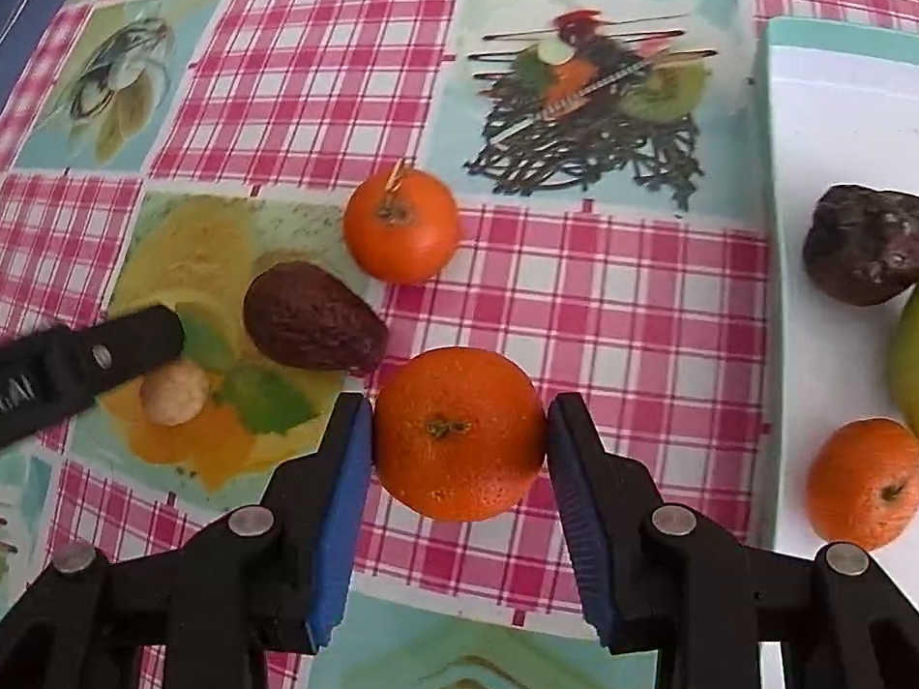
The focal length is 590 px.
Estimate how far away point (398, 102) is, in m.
0.216
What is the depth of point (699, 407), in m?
0.156
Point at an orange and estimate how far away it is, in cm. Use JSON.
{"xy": [459, 420], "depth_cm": 11.1}
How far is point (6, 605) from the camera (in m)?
0.164
